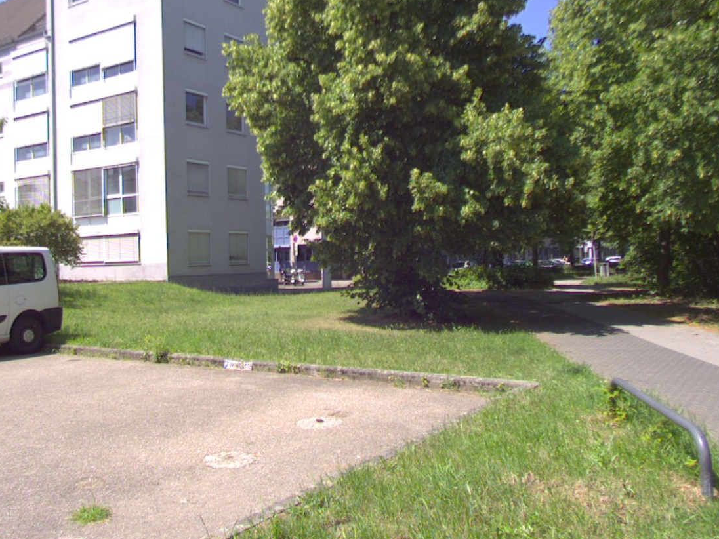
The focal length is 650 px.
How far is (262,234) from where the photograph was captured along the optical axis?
106 feet

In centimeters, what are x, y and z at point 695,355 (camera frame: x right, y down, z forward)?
(451, 113, 990)

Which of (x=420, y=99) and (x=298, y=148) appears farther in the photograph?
(x=298, y=148)

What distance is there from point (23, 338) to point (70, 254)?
15.8 m

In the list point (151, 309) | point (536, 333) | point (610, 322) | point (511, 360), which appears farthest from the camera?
point (151, 309)

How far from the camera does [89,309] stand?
16043 millimetres

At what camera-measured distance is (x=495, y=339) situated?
10982 millimetres

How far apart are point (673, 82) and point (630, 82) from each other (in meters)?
0.97

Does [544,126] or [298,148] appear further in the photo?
[298,148]

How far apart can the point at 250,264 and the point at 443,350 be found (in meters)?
22.6

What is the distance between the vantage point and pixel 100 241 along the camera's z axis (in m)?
28.4

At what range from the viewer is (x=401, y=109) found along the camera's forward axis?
42.2 ft

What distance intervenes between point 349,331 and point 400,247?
195cm

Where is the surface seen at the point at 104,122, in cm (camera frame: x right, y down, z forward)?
(-1157, -653, 2831)

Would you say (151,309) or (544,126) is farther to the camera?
(151,309)

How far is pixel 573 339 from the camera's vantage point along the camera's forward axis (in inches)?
471

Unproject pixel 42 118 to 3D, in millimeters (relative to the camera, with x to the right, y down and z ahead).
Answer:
(-15494, -7232, 29965)

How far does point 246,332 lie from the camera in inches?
501

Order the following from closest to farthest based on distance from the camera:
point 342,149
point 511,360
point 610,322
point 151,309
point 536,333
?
point 511,360 → point 536,333 → point 342,149 → point 610,322 → point 151,309

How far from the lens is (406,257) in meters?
15.5

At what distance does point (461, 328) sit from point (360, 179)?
3577 mm

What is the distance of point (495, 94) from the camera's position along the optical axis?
14870mm

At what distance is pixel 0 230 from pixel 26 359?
15.6 m
